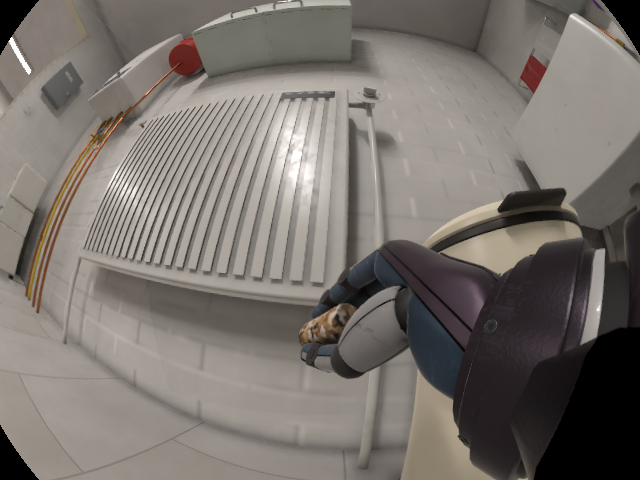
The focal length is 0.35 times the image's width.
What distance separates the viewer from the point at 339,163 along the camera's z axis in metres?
0.439

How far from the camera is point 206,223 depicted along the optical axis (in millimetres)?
394

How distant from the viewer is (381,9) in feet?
3.379

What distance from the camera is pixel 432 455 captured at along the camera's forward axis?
0.396 ft

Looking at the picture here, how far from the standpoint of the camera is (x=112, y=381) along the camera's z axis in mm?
306

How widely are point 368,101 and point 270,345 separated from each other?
2.110 ft

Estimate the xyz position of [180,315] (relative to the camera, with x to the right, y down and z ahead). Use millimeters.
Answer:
(-323, 175, 426)

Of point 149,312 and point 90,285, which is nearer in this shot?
point 149,312

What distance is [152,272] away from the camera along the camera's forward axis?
0.365 meters

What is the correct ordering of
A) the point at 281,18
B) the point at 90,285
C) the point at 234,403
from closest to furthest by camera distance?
the point at 234,403
the point at 90,285
the point at 281,18

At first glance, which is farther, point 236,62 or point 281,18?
point 236,62

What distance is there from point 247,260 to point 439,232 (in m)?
0.296

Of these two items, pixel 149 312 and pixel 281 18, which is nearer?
pixel 149 312

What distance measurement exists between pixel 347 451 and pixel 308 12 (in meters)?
1.461

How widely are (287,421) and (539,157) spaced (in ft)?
3.111

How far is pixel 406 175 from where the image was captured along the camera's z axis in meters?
0.543

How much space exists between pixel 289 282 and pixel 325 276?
0.058 m

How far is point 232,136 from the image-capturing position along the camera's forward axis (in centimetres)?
50.6

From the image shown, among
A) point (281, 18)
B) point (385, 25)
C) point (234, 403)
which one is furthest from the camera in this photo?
point (385, 25)

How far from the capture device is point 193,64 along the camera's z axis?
2.951ft

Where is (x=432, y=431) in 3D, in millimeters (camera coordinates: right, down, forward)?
(108, 184, 138)

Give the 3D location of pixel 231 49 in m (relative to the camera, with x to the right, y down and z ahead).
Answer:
(-0.454, -0.976, 0.781)

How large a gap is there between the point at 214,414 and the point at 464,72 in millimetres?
1844
